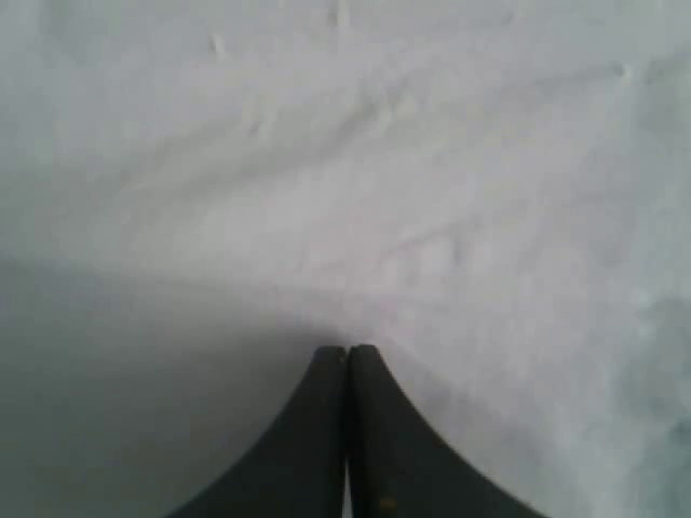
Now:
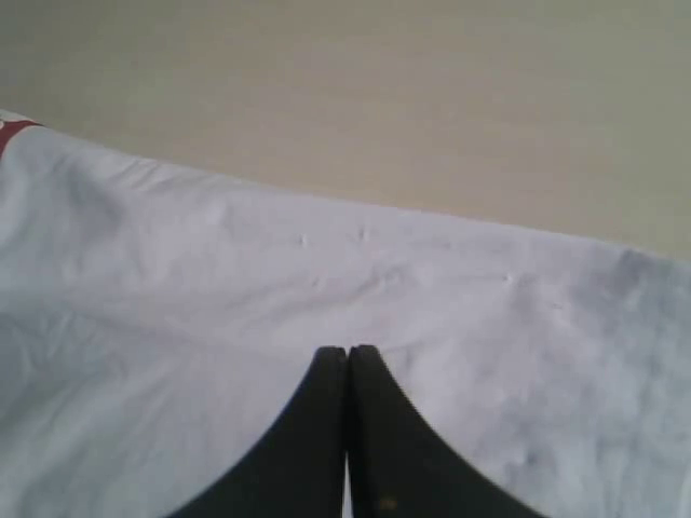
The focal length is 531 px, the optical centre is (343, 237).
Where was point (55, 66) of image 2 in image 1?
out of view
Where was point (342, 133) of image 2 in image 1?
out of view
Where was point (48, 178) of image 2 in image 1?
out of view
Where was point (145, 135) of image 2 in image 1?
out of view
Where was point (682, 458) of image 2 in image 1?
out of view
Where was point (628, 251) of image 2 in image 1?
out of view
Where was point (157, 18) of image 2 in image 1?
out of view
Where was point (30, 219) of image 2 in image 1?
out of view
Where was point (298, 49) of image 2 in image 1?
out of view
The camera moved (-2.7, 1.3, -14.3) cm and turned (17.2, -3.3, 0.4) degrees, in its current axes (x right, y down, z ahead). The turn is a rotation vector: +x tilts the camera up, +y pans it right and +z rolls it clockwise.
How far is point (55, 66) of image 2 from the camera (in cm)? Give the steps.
Match in image 1: out of view, so can't triangulate
Estimated depth ≈ 45.6 cm
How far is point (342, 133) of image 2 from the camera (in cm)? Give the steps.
Match in image 1: out of view, so can't triangulate
Estimated depth ≈ 35.8 cm
